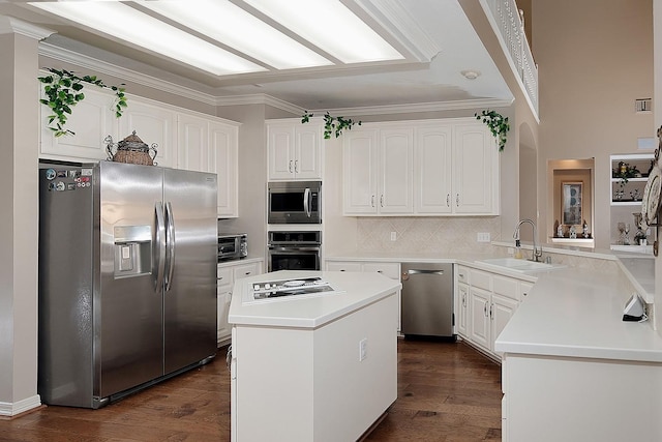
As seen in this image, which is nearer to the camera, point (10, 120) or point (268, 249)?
point (10, 120)

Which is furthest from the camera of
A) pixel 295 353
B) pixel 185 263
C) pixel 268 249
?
pixel 268 249

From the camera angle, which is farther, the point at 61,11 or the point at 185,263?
the point at 185,263

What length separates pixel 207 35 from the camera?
158 inches

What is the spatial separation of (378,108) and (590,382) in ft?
17.5

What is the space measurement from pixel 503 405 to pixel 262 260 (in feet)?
14.4

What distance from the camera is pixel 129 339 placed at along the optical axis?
4.30 metres

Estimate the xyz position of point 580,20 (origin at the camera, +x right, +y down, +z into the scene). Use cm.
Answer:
(399, -321, 973)

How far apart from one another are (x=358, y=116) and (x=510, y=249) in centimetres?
237

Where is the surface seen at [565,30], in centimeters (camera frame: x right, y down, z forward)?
(376, -305, 977)

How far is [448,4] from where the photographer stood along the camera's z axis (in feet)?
12.3

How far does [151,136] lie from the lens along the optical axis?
517cm

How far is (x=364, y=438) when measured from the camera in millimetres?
3525

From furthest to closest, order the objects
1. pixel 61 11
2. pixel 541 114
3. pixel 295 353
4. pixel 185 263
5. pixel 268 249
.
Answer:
pixel 541 114, pixel 268 249, pixel 185 263, pixel 61 11, pixel 295 353

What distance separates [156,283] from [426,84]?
3160 millimetres

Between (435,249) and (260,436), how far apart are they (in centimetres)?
448

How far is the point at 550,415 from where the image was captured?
2.17 metres

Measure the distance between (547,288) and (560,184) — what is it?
8.06 meters

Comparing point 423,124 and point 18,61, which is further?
point 423,124

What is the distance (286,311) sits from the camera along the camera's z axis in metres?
2.91

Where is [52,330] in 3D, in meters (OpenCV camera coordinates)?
(-1.91, 0.75, 4.17)

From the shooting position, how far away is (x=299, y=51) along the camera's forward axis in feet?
14.9

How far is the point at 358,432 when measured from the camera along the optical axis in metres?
3.34
